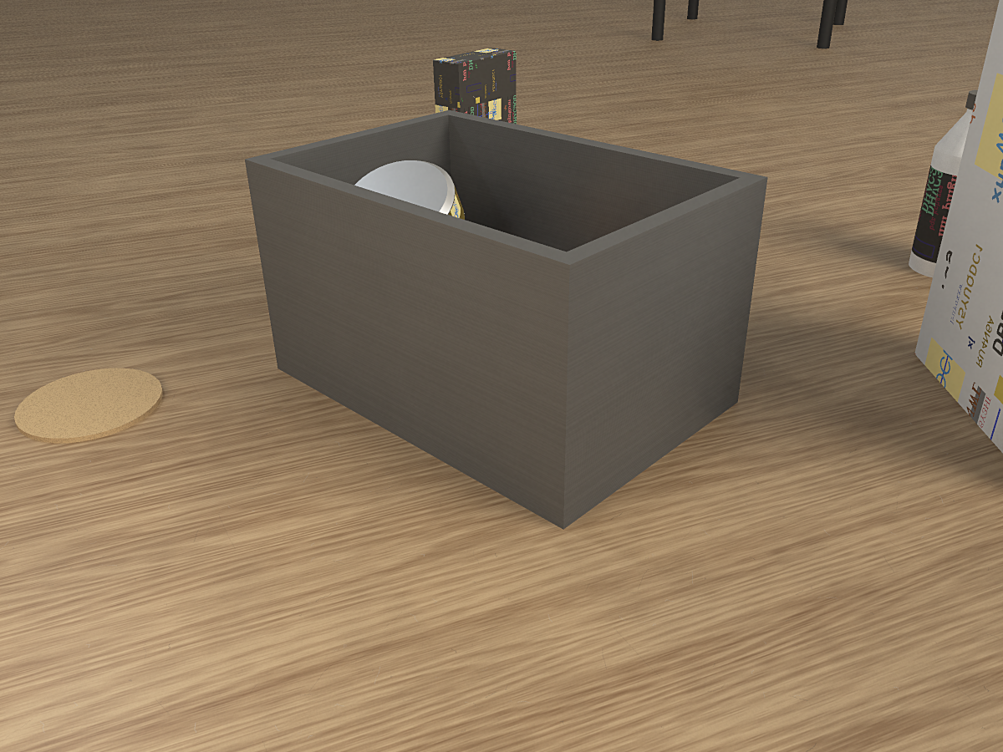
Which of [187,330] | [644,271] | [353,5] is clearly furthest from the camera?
[353,5]

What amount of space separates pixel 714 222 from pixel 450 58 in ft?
1.66

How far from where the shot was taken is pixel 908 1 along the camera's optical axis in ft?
8.82

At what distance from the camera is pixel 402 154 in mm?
718

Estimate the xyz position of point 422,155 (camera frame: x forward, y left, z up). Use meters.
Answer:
(0.734, 0.065, 0.182)

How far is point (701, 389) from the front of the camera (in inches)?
23.85

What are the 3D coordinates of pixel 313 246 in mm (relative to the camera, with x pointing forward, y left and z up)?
(610, 130, 89)

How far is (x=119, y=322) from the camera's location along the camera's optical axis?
0.79 metres

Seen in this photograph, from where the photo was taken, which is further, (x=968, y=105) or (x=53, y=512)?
(x=968, y=105)

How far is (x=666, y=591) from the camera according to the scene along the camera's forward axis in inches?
19.07

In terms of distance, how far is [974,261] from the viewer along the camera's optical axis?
0.62 meters

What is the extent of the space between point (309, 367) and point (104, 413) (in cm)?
15.1

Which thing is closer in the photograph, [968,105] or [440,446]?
[440,446]

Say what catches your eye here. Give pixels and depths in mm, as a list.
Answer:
- coaster (89,405): 659 mm

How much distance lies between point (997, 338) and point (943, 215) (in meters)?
0.27

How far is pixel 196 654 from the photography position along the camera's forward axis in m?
0.45

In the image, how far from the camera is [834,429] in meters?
0.62

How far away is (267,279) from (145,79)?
1345 mm
